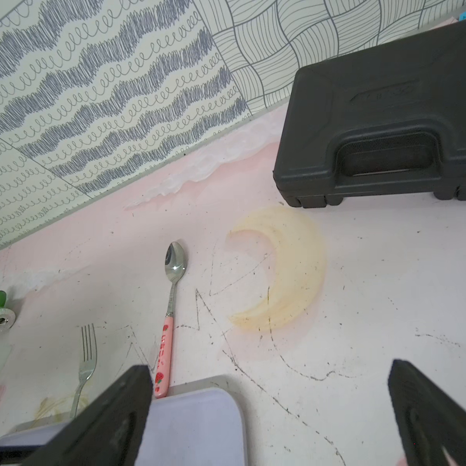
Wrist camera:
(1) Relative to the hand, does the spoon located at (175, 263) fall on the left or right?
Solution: left
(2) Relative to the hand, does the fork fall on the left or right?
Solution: left
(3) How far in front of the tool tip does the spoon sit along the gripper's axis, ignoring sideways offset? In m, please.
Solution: roughly 0.237 m
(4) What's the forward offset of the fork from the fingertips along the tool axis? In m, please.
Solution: roughly 0.176 m
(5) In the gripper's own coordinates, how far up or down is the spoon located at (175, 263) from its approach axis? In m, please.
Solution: 0.110 m down
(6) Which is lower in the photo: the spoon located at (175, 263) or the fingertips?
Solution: the fingertips
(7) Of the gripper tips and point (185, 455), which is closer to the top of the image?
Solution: the gripper tips
